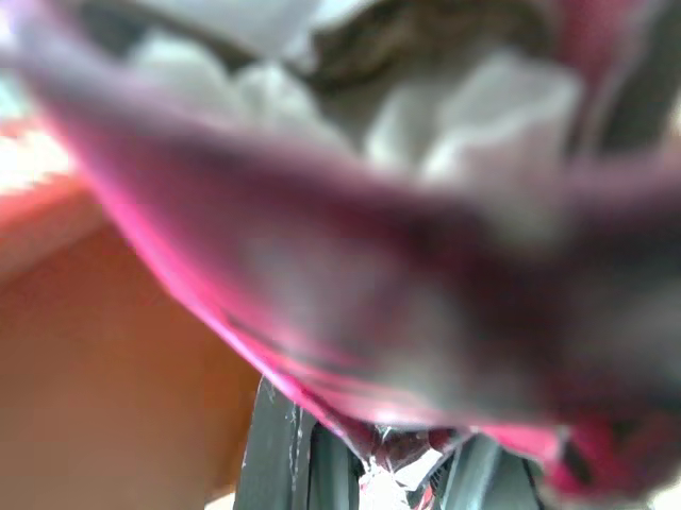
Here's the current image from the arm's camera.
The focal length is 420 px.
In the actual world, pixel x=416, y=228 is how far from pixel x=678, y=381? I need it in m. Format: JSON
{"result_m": 0.078}
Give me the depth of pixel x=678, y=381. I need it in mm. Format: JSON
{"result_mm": 105}
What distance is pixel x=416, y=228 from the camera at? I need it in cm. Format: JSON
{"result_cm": 12.9}
